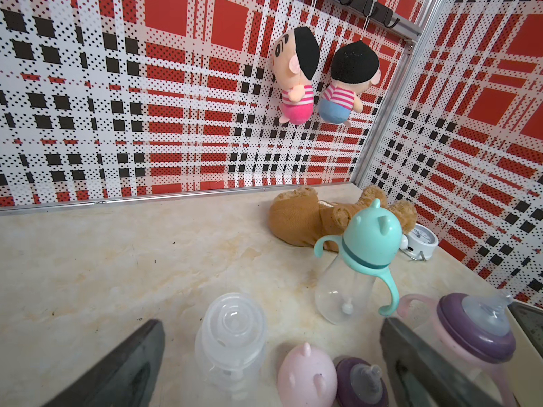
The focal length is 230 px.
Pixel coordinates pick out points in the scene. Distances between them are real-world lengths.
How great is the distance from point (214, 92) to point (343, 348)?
514mm

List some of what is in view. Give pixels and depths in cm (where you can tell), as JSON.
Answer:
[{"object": "bare clear bottle", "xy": [230, 327]}, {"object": "pink eared cap", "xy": [307, 376], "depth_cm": 24.6}, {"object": "loose purple collar", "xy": [361, 384], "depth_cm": 27.2}]

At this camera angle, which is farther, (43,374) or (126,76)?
(126,76)

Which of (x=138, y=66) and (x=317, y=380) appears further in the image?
(x=138, y=66)

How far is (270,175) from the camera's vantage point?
0.727 m

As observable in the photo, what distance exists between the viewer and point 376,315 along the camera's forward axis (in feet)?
1.267

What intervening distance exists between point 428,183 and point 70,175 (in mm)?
928

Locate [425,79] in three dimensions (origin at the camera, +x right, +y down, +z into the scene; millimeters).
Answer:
(464, -352, 687)

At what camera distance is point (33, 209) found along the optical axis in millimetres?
409

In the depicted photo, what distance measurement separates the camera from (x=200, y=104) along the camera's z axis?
507 mm

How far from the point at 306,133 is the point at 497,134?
1.570ft

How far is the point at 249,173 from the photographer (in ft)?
2.239

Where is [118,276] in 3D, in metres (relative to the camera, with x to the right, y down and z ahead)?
(-0.229, 0.101, 0.341)

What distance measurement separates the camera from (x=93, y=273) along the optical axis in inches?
13.24

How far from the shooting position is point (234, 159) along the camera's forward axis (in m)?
0.632

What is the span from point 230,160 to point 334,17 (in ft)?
1.345

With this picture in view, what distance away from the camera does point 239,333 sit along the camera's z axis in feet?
0.571

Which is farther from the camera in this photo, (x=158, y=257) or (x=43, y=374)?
(x=158, y=257)
